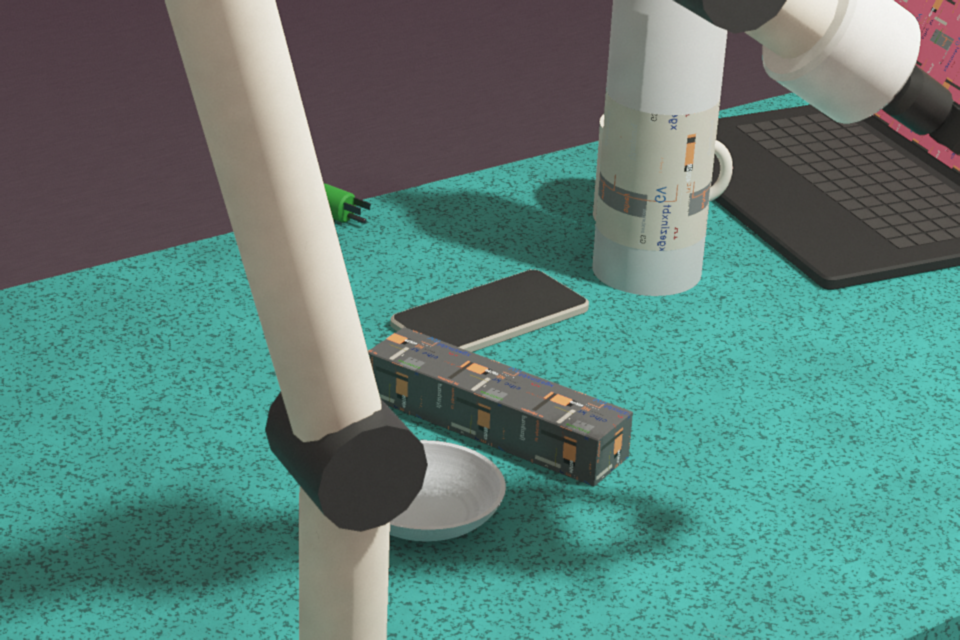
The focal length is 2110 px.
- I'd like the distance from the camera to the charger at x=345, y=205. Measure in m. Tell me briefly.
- Approximately 1.74 meters.
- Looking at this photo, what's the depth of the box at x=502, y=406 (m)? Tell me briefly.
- 1.44 meters or so.
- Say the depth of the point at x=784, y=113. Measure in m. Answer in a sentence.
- I'd say 1.97 meters.
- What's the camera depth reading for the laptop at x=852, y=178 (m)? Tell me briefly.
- Depth: 1.85 meters.
